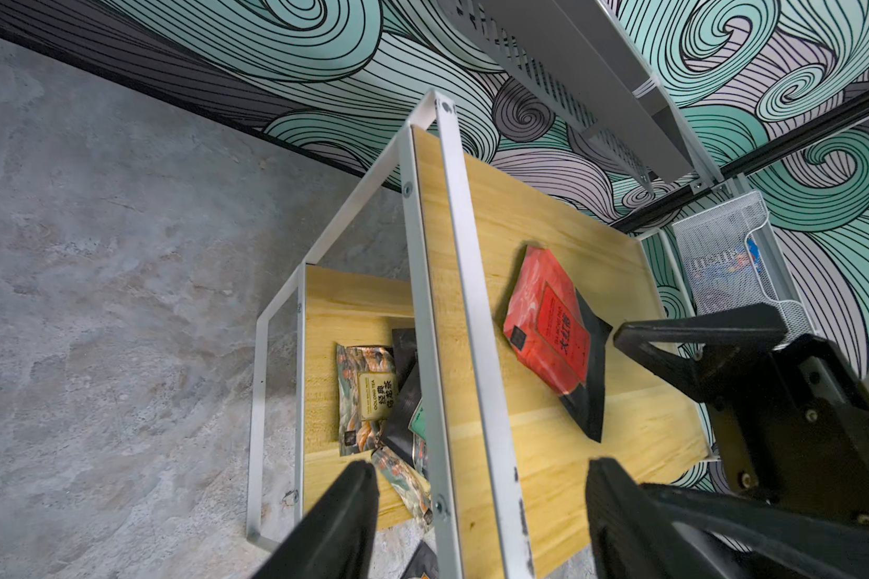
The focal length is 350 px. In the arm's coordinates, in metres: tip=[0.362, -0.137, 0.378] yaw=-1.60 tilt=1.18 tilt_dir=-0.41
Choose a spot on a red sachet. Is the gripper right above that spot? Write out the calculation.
Red sachet: pixel (557, 334)
Going straight down, the gripper lands at: (218, 503)
Offset right in the picture ≈ 0.082 m
Offset up in the picture ≈ 0.071 m
Picture right, in the arm's axes = (cos(yaw), sin(yaw)) = (cos(-1.60), sin(-1.60)) = (-0.029, -1.000)
Picture up, in the arm's axes = (-sin(yaw), cos(yaw)) = (1.000, -0.029)
Move = offset right × picture right + offset up × picture up = 0.082 × (-0.029, -1.000) + 0.071 × (1.000, -0.029) = (0.069, -0.084) m
Goal = tip + move = (0.362, -0.137) + (0.069, -0.084) = (0.431, -0.221) m
Length of the move = √(0.069² + (-0.084)²) = 0.109 m
Lined up (within 0.02 m)? 0.109 ≥ 0.02, so no
